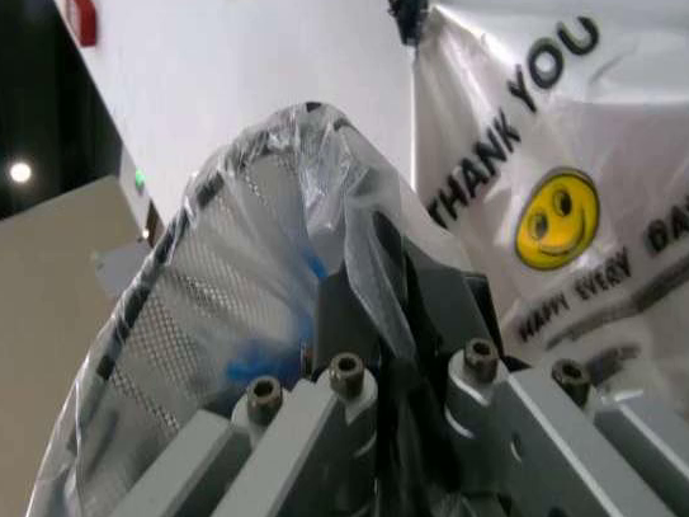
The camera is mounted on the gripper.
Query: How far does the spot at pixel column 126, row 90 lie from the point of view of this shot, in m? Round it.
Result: About 1.02 m.
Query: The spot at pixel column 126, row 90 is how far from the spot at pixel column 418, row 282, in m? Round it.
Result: 1.11 m or so.
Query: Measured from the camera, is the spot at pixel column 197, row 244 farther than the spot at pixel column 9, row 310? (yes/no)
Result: No
